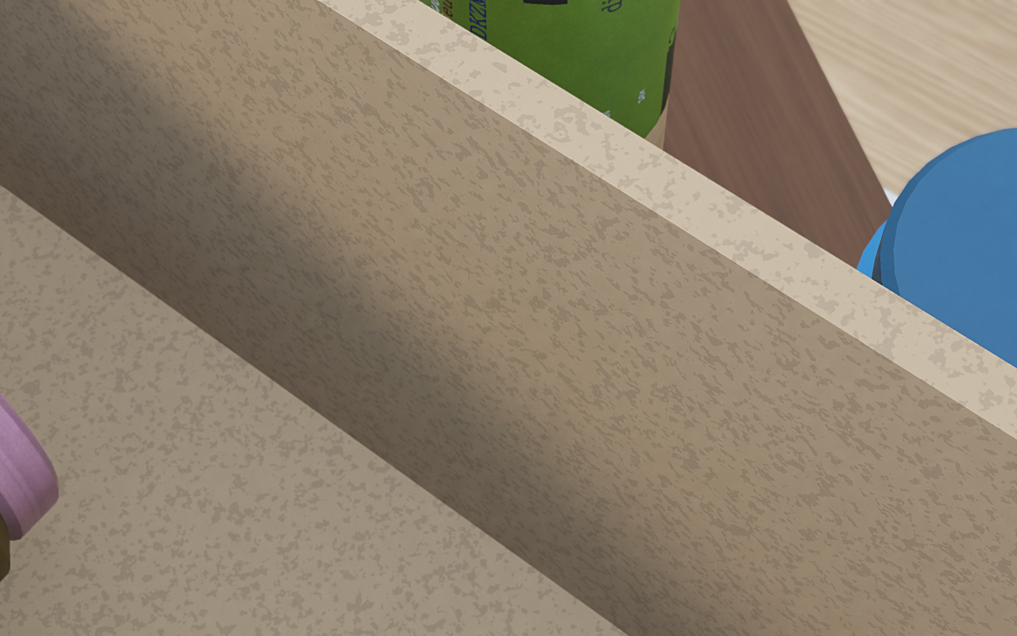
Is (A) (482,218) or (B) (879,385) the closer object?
(B) (879,385)

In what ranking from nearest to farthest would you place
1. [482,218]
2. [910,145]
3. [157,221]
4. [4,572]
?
1. [482,218]
2. [4,572]
3. [157,221]
4. [910,145]

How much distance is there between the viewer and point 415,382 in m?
0.41

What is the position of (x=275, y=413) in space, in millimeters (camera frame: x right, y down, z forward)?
(-56, 23, 462)

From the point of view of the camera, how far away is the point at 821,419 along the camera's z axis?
303 mm

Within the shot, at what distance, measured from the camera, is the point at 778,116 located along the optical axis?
0.51 m

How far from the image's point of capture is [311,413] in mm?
462

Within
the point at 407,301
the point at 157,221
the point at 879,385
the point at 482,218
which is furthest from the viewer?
the point at 157,221

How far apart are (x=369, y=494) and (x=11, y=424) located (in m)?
0.09

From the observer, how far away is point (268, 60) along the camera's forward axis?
340 mm

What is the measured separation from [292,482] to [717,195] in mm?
189

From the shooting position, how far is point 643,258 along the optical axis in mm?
303

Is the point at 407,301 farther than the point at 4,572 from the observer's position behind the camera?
No

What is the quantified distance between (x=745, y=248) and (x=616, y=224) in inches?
0.93

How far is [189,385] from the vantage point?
466 millimetres

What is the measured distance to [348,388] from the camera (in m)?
0.44

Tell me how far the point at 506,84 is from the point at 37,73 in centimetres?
15.6

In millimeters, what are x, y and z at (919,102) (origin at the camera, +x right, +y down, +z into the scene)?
(346, -181, 1618)

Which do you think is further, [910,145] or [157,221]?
[910,145]

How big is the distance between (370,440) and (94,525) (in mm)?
67

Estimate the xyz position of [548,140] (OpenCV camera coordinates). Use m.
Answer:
(0.006, -0.027, 0.298)

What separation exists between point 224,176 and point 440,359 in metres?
0.06

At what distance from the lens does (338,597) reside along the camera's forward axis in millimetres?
438
